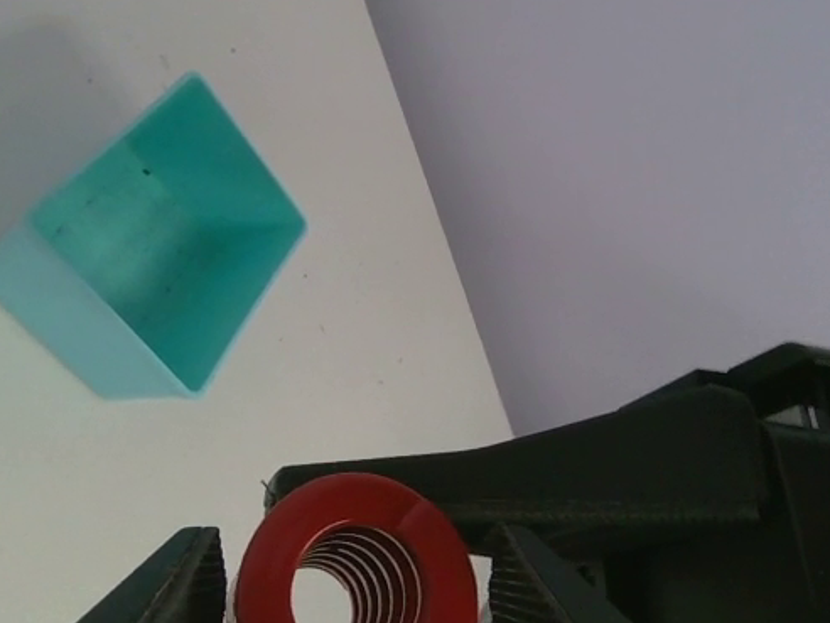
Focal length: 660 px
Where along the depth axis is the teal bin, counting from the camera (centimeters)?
37.5 centimetres
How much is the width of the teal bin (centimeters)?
15.4 centimetres
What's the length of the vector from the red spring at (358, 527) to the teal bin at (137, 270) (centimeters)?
31.5 centimetres
